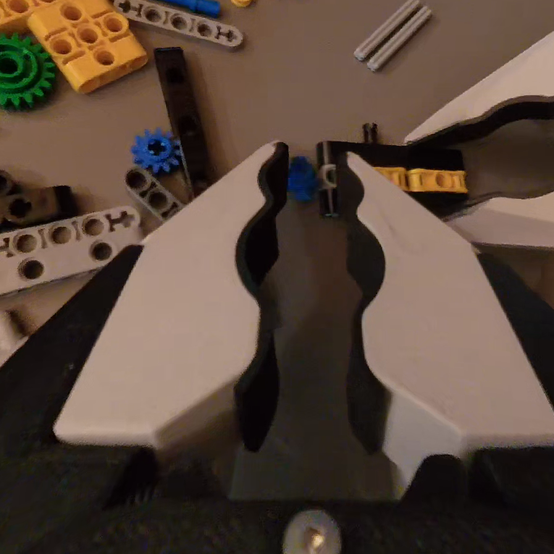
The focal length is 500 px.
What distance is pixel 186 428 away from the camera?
7.0cm

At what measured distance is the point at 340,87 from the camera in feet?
0.546

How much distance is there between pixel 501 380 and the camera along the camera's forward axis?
0.234 feet

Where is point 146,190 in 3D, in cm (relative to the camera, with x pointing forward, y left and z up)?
(13.9, 3.5, 2.5)

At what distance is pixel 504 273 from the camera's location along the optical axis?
0.287 feet

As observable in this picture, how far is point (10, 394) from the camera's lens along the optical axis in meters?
0.076

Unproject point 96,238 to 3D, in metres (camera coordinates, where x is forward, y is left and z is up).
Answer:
(0.133, 0.046, 0.011)

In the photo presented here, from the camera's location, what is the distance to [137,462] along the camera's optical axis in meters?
0.068

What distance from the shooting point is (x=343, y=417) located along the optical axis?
15.3 centimetres

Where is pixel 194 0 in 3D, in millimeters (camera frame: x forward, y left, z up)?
(151, 26, 89)

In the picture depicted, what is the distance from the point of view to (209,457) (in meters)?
0.074

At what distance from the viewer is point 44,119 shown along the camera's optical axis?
0.462 ft
